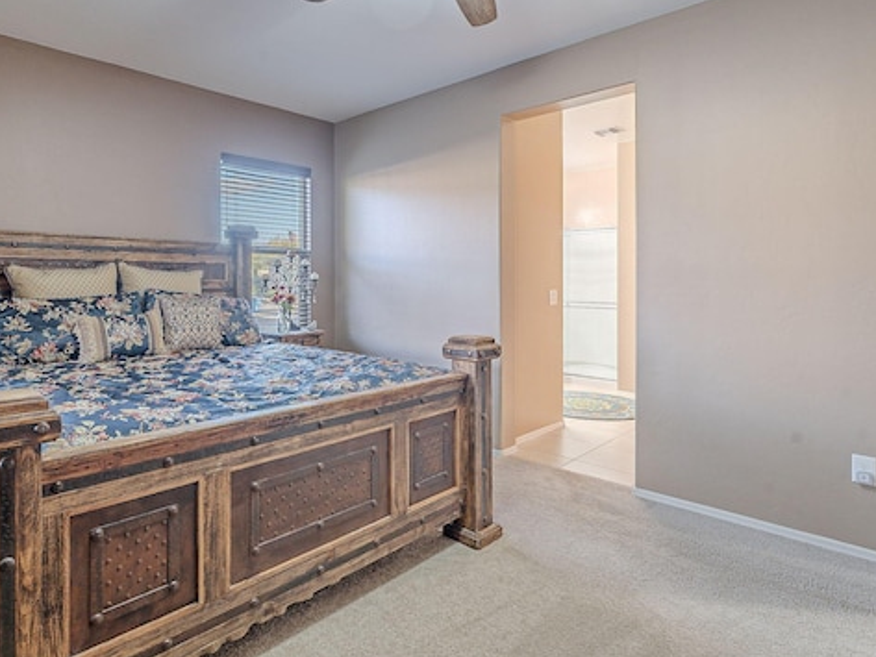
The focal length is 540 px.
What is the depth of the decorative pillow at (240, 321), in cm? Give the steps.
Edges: (239, 297), (239, 346)
Actual size ≈ 32.8 cm
Size in pixels = 346 − 297 = 49 px
Depth = focal length × actual size / size in pixels = 540 × 32.8 / 49 = 361.5 cm
